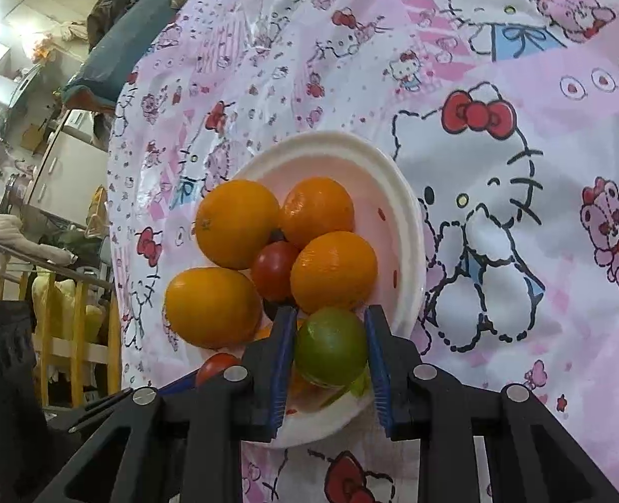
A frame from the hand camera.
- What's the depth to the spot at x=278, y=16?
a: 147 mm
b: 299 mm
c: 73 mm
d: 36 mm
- b
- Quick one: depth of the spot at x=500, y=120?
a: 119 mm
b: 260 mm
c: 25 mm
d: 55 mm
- a
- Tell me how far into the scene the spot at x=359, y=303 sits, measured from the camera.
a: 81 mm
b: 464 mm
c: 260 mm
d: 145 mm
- d
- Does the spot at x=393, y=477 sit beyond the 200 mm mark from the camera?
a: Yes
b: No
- b
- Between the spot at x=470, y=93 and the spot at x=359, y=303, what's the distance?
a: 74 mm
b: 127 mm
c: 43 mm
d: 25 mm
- b
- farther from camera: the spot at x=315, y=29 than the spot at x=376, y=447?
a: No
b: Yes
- b
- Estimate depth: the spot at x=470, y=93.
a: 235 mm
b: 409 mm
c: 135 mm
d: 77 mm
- c
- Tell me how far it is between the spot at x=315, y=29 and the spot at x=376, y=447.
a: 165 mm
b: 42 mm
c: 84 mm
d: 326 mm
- d
